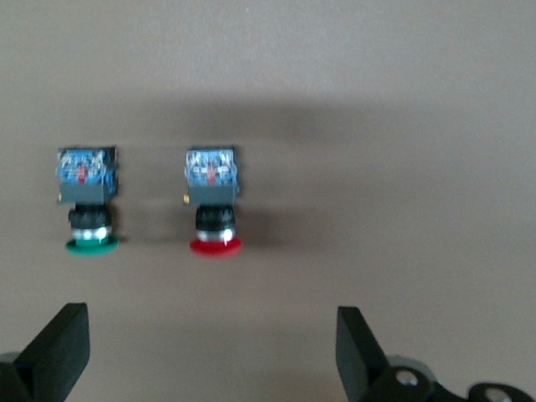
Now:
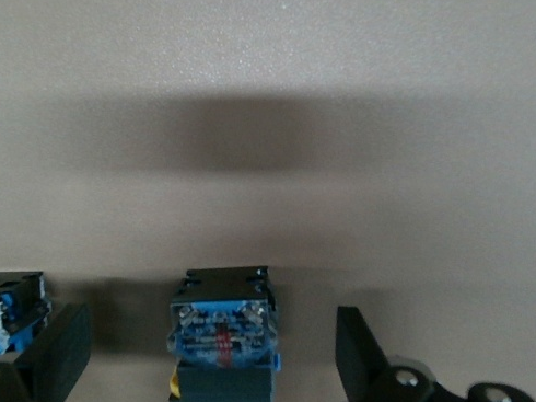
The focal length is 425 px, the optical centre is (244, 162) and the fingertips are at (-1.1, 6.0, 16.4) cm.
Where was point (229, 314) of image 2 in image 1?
[214, 157]
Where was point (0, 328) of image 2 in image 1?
[101, 164]
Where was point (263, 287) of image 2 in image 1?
[231, 147]
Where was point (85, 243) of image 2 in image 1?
[141, 130]
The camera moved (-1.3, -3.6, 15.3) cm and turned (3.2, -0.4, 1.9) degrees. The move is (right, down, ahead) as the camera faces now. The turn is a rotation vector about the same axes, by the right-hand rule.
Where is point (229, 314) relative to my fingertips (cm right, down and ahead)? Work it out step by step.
Same point in image 1: (214, 157)
Lens distortion: small
Corrected for the turn = (214, 157) rotated by (-3.2, 0.4, -1.9) degrees = (217, 182)
Disparity in y = 182 - 314 = -132 px
Pixels from centre = 182 - 162 = 20 px
Depth = (focal length * move down - pixels from centre * move ahead) / disparity = (425 * (-3.6) - 20 * 15.3) / (-132) = (-1530 - 306) / (-132) = -1836 / (-132) = 13.9 cm
Right of the camera = (x - centre x) * depth / focal length = (229 - 244) * 13.9 / 425 = -0.5 cm
Down from the camera = (y - centre y) * depth / focal length = (314 - 162) * 13.9 / 425 = 5.0 cm
From the fingertips = (right, down, depth) - fingertips = (-0.5, 5.0, 13.9) - (-1.1, 6.0, 16.4) = (0.6, -1.0, -2.5) cm
Would closing now pinch that exact spot? maybe
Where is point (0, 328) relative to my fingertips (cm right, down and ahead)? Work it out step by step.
Same point in image 1: (101, 164)
Lens distortion: small
Corrected for the turn = (101, 164) rotated by (-3.2, 0.4, -1.9) degrees = (105, 192)
Disparity in y = 192 - 328 = -136 px
Pixels from centre = 192 - 162 = 30 px
Depth = (focal length * move down - pixels from centre * move ahead) / disparity = (425 * (-3.6) - 30 * 15.3) / (-136) = (-1530 - 459) / (-136) = -1989 / (-136) = 14.6 cm
Right of the camera: about -8.5 cm
Down from the camera: about 5.8 cm
From the fingertips = (right, down, depth) - fingertips = (-8.5, 5.8, 14.6) - (-1.1, 6.0, 16.4) = (-7.4, -0.2, -1.8) cm
Would closing now pinch that exact spot? no
